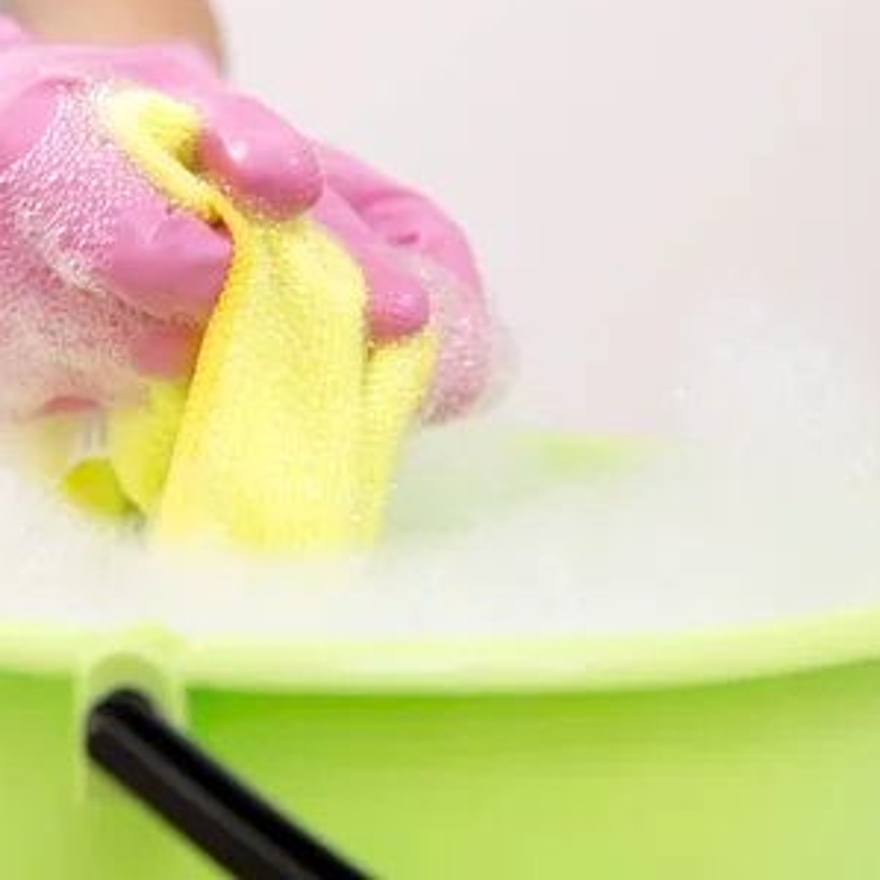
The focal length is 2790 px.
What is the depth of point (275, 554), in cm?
64.6
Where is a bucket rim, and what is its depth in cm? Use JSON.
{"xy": [372, 660], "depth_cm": 55.9}
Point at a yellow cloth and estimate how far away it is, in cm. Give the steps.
Position in the image: (257, 381)
Edge pixels: (181, 104), (292, 551)
Apparent size = √((292 - 181)² + (551 - 104)²) = 461 px
True size ≈ 10.8 cm
Depth = focal length · true size / apparent size = 2790 · 10.8 / 461 = 65.4 cm
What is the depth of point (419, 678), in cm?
55.8
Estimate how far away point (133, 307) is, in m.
0.652
